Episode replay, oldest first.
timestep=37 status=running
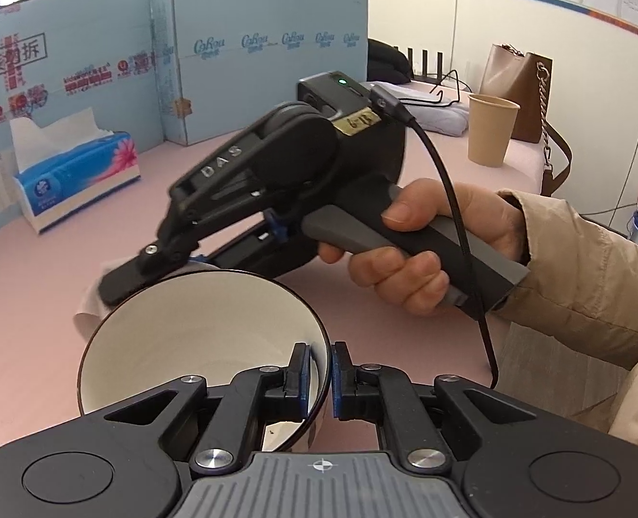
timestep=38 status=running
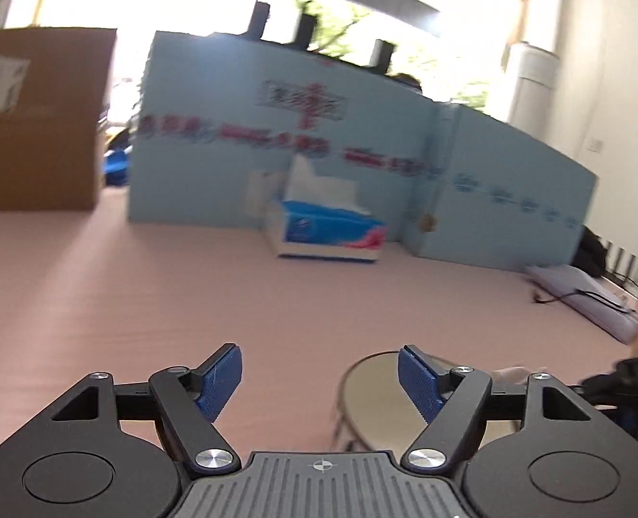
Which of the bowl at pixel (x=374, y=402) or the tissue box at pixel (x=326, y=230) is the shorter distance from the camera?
the bowl
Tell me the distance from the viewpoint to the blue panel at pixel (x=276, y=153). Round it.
roughly 0.51 m
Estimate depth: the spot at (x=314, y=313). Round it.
roughly 0.36 m
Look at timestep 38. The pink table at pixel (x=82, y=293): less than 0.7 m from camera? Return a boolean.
true
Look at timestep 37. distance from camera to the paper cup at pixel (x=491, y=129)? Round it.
roughly 0.42 m
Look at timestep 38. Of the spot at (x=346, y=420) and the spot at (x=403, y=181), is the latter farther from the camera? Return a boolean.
true
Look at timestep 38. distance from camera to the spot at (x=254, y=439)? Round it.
roughly 0.20 m
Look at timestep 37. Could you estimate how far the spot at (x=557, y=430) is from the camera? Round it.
roughly 0.06 m
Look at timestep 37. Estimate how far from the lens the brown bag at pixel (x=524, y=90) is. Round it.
roughly 0.53 m
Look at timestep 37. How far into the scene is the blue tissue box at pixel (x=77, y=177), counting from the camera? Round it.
roughly 0.33 m
